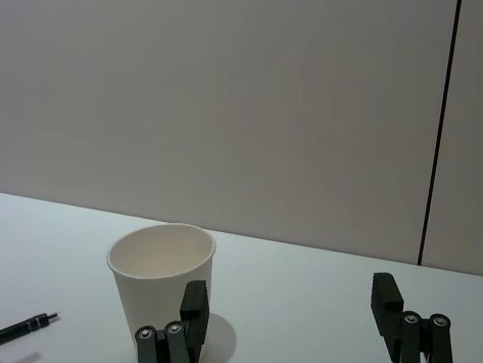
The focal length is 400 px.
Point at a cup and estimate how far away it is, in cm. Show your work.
Position in the image: (161, 279)
Edges: (118, 289), (213, 257)
Size in the image = √((213 - 118)² + (289 - 257)²) = 100 px
Real size ≈ 7.7 cm
Distance from the camera = focal length × real size / size in the image = 400 × 7.7 / 100 = 30.8 cm
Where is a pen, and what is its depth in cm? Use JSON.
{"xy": [2, 336], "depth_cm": 38.9}
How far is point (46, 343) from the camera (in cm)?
39.2
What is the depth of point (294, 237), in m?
0.584
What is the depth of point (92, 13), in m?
0.549
